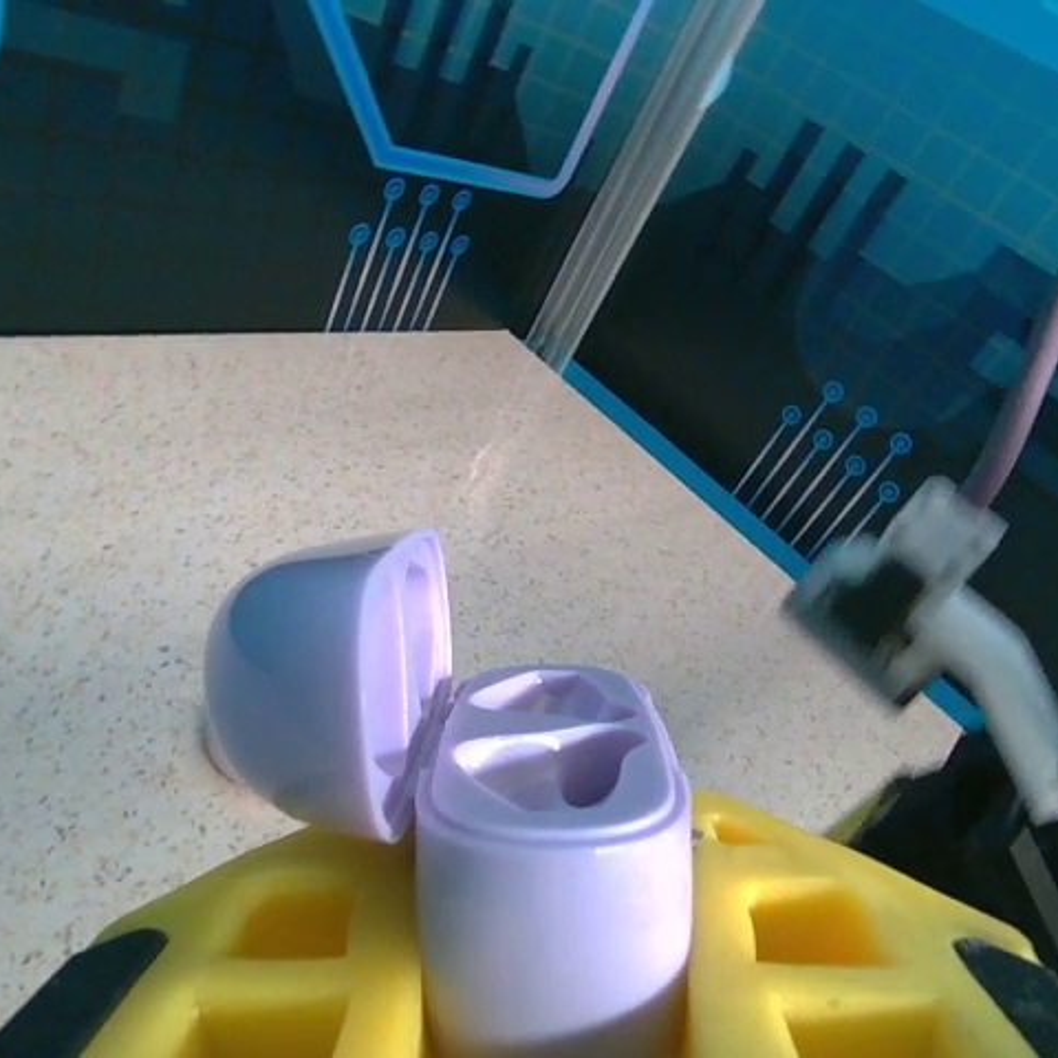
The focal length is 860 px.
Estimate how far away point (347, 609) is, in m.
0.061
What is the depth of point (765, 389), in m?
0.788
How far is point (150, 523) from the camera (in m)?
0.449
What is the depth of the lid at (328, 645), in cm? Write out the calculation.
True size ≈ 2.1 cm
Opposite edges: (328, 547), (328, 825)
Apparent size = 825 − 547 = 278 px
Distance from the camera = focal length × true size / apparent size = 860 × 2.1 / 278 = 6.5 cm
